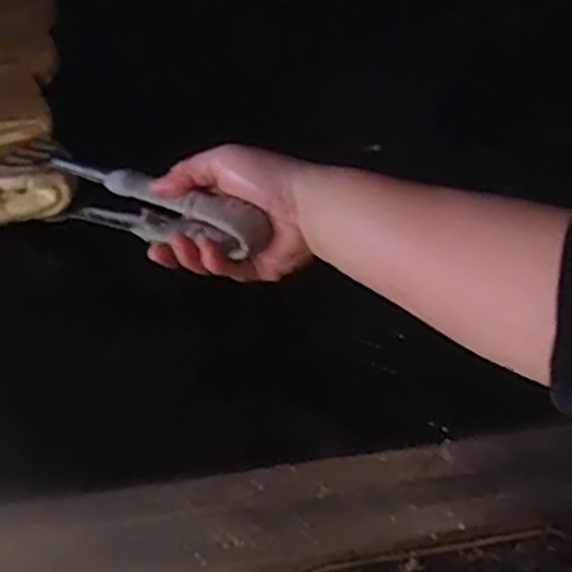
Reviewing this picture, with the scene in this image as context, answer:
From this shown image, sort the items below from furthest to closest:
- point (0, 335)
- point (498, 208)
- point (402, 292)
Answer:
point (0, 335) > point (402, 292) > point (498, 208)

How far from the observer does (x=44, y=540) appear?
43.8 cm

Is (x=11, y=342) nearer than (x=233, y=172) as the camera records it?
No

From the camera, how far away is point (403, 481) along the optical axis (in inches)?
18.42

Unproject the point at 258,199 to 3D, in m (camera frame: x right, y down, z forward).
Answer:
(-0.017, -0.054, 0.501)

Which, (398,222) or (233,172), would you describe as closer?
(398,222)

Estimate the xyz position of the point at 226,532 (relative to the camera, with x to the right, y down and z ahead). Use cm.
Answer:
(-3.3, 13.9, 45.5)

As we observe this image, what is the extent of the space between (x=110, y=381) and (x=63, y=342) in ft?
0.163

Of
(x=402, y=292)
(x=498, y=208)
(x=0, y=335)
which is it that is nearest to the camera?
(x=498, y=208)

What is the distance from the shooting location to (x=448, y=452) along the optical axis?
47.2 centimetres

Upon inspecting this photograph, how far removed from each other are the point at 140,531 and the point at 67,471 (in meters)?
0.240

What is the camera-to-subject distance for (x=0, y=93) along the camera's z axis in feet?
2.418

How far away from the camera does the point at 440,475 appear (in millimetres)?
469

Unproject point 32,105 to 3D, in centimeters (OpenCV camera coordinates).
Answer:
(-22.8, -16.3, 73.2)

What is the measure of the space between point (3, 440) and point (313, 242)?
1.084 ft

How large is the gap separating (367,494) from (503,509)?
0.081 metres

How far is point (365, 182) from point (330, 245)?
1.71 inches

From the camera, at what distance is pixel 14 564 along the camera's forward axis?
1.421ft

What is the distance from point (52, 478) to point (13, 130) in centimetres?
29.8

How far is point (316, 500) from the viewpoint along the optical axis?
459 mm

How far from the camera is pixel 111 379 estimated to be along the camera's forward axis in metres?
0.670

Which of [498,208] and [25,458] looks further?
[25,458]

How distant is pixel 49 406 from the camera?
663 millimetres
